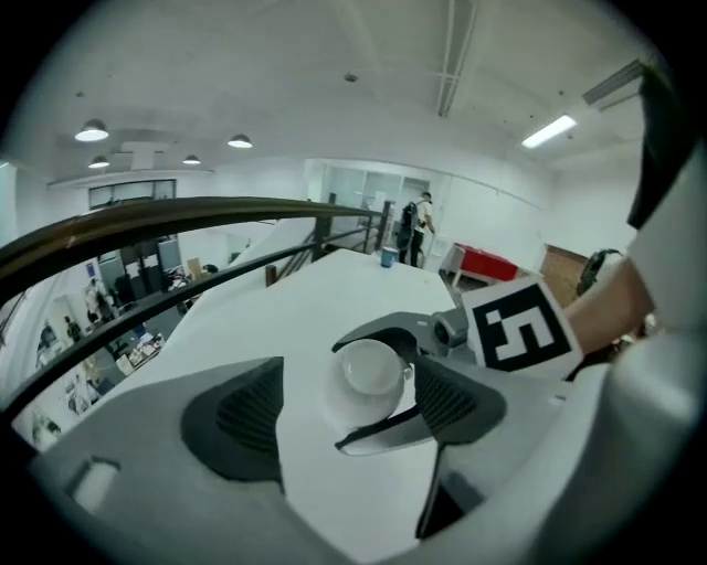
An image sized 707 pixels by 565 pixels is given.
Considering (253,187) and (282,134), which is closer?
(282,134)

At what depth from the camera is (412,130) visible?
2888 millimetres

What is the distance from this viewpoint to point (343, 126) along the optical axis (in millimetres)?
3146

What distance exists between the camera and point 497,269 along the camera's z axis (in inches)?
110.46

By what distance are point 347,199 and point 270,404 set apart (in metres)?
5.46

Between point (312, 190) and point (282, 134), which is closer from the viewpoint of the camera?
point (282, 134)

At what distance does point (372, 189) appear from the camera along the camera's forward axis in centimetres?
465.6

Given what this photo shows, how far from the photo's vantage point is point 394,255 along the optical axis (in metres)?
0.82

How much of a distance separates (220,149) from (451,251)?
760.6cm

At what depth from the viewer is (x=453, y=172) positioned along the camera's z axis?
3033 millimetres

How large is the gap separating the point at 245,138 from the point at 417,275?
4792mm

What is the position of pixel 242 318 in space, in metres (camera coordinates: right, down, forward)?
(-0.263, 0.094, 0.348)

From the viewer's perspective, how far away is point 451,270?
3.55 m

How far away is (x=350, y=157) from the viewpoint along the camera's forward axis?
3.49m

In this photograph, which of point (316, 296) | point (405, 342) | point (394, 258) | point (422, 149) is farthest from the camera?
point (422, 149)

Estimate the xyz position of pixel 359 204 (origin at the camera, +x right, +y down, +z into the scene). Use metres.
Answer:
(0.201, -2.302, 4.893)

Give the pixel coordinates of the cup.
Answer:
(370, 368)

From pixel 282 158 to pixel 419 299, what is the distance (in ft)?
17.97
